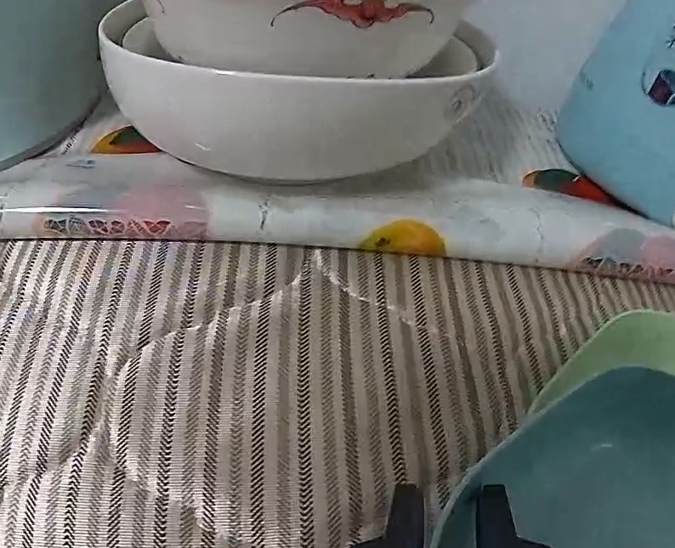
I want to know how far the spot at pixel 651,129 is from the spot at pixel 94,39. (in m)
0.324 m.

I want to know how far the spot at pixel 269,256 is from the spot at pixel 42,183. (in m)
0.115 m.

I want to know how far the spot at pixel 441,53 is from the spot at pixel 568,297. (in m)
0.140 m.

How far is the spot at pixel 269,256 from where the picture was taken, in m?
0.224 m.

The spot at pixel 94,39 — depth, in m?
0.264 m.

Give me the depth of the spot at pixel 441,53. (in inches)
9.8 in.

